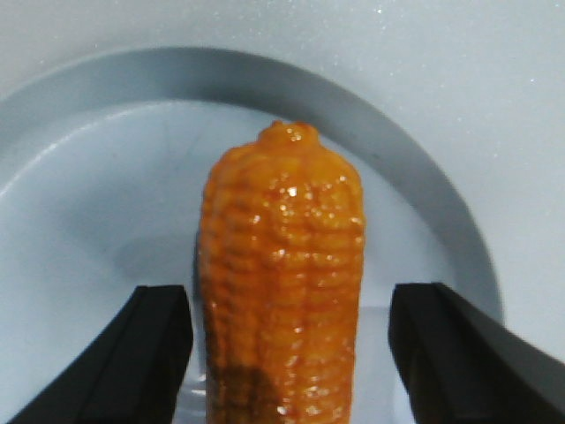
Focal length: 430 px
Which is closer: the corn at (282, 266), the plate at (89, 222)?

The corn

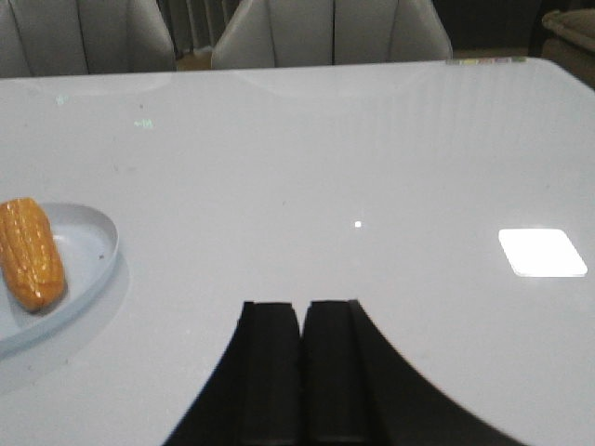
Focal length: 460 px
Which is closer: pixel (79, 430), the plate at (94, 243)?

Pixel (79, 430)

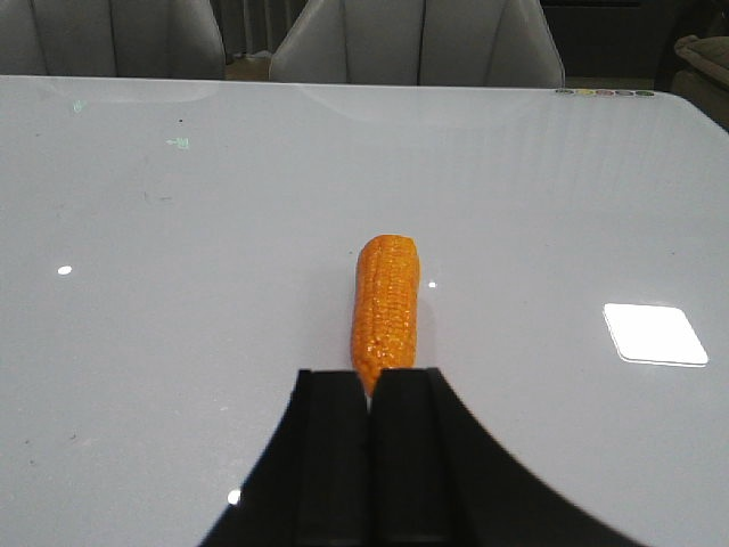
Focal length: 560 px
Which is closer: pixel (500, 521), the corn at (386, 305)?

Pixel (500, 521)

